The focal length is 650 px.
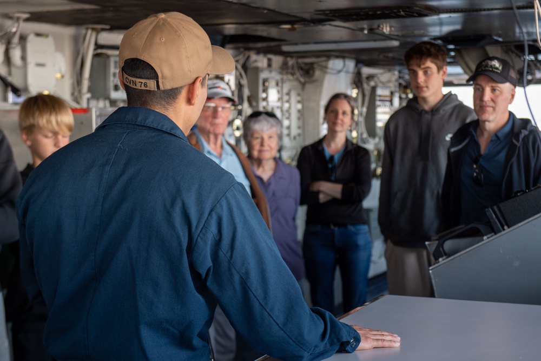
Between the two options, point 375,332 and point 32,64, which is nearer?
point 375,332

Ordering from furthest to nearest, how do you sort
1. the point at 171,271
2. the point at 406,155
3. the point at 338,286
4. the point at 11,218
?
the point at 338,286 > the point at 406,155 > the point at 11,218 > the point at 171,271

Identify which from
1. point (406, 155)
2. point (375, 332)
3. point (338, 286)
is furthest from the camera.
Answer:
point (338, 286)

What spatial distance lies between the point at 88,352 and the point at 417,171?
223cm

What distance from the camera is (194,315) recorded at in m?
1.23

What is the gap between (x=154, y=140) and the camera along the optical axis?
1236 mm

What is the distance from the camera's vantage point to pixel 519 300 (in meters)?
1.97

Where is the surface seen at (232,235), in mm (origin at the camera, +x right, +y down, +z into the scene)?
(-70, 100, 1183)

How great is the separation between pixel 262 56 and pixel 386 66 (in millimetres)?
1856

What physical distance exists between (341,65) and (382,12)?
2.93 meters

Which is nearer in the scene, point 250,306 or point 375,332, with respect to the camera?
point 250,306

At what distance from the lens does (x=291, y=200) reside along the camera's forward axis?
3.28 meters

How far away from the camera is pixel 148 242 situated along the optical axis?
1191 mm

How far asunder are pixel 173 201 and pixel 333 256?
2.59m

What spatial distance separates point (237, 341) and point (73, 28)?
2.06 m

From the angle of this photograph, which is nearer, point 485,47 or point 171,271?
point 171,271

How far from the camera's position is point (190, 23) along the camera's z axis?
132cm

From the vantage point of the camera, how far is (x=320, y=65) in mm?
5598

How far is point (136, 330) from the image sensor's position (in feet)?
3.98

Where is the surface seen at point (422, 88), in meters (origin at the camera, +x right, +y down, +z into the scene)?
(0.73, -0.44, 3.10)

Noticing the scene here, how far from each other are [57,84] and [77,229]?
8.95 feet

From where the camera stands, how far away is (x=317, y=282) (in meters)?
3.68

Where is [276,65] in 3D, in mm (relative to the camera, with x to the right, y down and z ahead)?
(52, -967, 5422)
